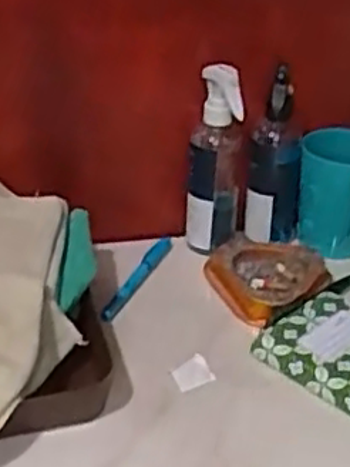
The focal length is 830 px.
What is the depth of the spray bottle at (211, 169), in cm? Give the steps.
Edges: (222, 62), (207, 254)
True size ≈ 18.3 cm
Size in the image = √((222 − 207)² + (254 − 62)²) = 193 px
Depth = focal length × true size / size in the image = 830 × 18.3 / 193 = 78.7 cm
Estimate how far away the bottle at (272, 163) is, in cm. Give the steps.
Edges: (280, 63), (269, 242)
True size ≈ 17.3 cm
Size in the image = √((280 − 269)² + (242 − 63)²) = 179 px
Depth = focal length × true size / size in the image = 830 × 17.3 / 179 = 80.2 cm
